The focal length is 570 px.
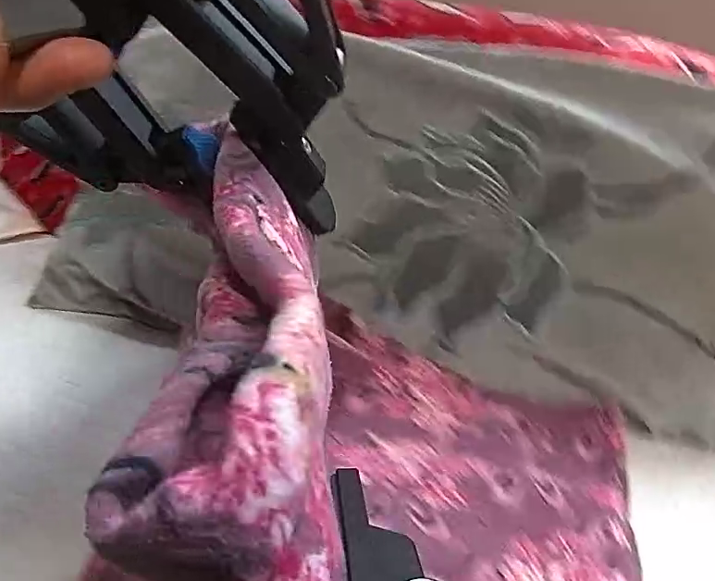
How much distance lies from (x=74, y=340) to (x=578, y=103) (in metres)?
0.393

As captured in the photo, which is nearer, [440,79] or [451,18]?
[440,79]

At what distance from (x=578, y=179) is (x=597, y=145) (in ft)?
0.090

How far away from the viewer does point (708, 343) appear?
32.8 centimetres

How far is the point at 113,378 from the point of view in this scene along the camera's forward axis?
34.7 centimetres

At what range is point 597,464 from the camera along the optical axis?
0.303m

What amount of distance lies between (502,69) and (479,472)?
0.265 m

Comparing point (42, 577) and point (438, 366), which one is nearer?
point (42, 577)

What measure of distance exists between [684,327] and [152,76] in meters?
0.435

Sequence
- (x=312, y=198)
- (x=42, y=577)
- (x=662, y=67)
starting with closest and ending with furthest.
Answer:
(x=312, y=198), (x=42, y=577), (x=662, y=67)

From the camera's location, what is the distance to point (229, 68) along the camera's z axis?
12.9 cm

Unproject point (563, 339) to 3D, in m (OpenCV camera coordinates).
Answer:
(0.132, 0.030, 0.345)

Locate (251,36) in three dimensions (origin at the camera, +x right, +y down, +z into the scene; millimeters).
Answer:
(-25, -64, 130)

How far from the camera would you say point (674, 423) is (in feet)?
1.115

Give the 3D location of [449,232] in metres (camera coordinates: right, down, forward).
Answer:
(0.059, -0.037, 0.360)

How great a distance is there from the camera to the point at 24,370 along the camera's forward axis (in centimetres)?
33.9

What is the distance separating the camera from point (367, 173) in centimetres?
37.1

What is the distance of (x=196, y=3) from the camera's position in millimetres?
115

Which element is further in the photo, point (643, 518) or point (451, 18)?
point (451, 18)

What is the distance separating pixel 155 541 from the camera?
0.057 m

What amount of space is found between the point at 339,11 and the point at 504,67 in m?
0.161

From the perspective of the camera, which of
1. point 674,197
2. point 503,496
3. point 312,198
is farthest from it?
point 674,197

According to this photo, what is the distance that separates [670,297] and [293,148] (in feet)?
0.948
